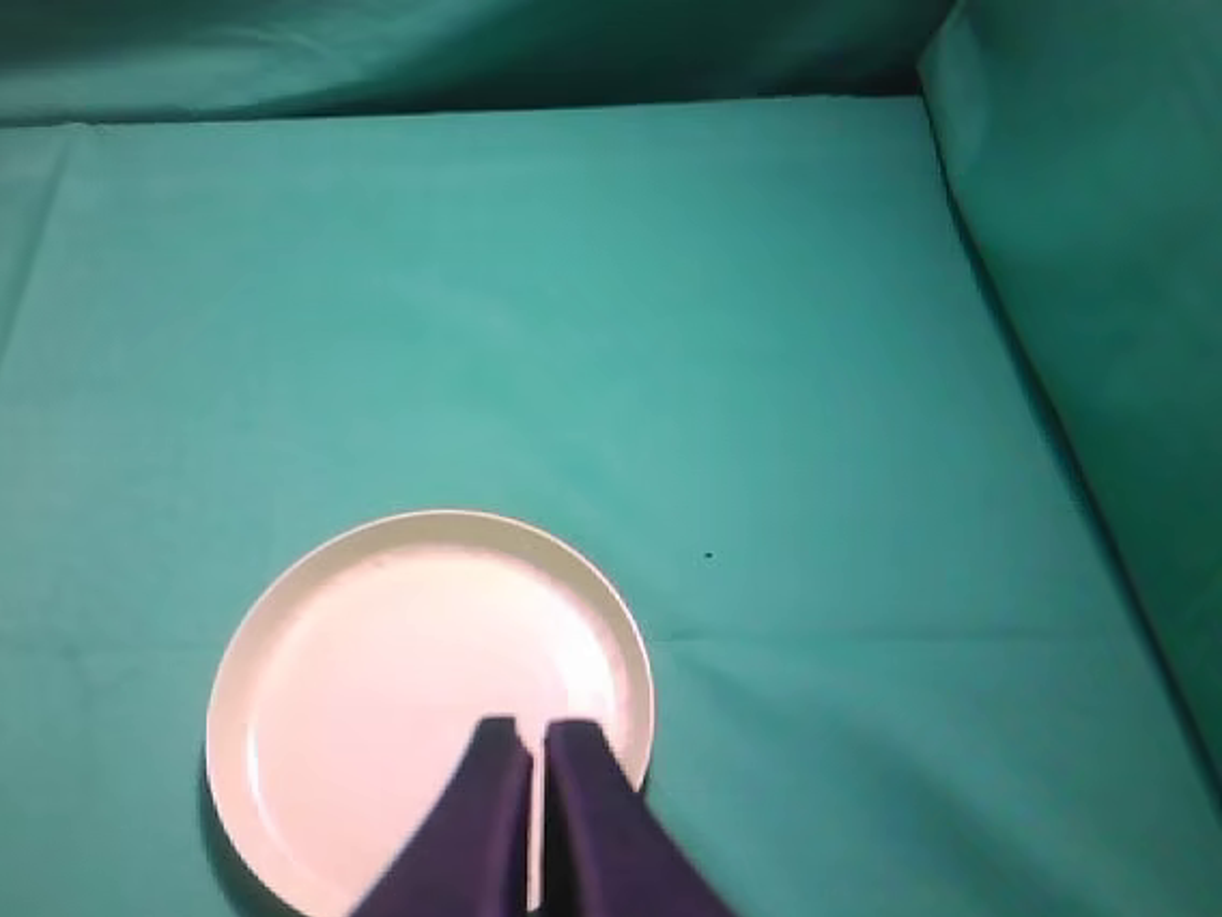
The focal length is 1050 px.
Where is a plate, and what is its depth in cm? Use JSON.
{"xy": [431, 623], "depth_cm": 47.8}
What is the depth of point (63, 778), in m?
0.455
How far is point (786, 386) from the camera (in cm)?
53.2
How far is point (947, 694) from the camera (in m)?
0.447
